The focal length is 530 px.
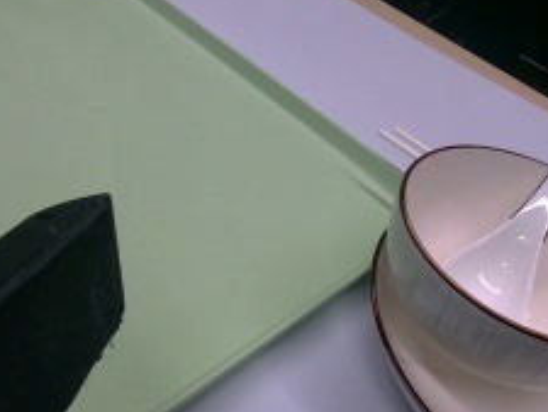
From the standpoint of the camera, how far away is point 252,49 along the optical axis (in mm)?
436

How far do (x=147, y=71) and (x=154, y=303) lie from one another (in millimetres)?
198

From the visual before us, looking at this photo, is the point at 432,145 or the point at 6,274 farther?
the point at 432,145

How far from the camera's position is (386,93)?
0.428 metres

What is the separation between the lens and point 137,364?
21.1 centimetres

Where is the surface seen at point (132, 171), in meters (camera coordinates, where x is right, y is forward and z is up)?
(-0.075, 0.295, 0.019)

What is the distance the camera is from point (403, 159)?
358 millimetres

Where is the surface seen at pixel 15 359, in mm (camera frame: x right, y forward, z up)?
(-29, 65, -18)

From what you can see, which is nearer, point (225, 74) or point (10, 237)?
point (10, 237)

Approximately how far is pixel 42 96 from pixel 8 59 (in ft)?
0.153

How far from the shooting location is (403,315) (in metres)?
0.221

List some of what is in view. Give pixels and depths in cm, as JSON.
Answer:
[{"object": "bowl", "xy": [461, 310], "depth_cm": 18.3}]

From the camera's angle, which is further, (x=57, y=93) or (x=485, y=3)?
(x=485, y=3)

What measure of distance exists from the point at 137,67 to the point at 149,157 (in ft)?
0.330

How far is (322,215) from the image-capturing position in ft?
0.972

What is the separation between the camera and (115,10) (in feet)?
1.427

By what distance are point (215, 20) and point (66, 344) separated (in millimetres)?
429

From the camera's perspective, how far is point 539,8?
1651 millimetres
